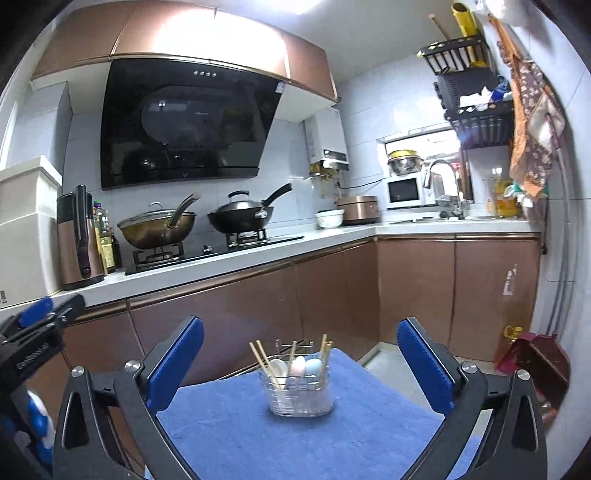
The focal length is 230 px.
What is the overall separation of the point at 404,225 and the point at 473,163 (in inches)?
30.40

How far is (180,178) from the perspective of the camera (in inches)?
38.94

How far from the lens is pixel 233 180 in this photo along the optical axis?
1.255 metres

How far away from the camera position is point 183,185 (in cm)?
105.2

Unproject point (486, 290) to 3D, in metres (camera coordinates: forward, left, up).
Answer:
(0.787, -0.865, -0.183)

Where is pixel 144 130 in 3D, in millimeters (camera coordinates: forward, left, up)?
(625, 598, 464)

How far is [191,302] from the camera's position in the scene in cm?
56.8

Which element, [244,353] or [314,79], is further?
[314,79]

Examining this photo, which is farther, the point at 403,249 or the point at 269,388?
the point at 403,249

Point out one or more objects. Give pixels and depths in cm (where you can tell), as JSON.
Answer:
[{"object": "blue cloth", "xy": [229, 428], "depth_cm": 37.3}, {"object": "clear holder", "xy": [300, 391]}]

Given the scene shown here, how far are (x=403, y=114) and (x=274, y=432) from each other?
1987 millimetres

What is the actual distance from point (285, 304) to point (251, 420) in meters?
0.441

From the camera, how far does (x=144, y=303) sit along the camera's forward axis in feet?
1.567

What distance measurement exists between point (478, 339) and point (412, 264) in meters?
0.558

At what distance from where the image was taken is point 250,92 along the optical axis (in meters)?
0.884

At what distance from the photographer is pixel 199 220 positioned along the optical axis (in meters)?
1.125

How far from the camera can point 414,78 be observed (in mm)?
1233

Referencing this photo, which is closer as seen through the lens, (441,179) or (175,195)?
(175,195)
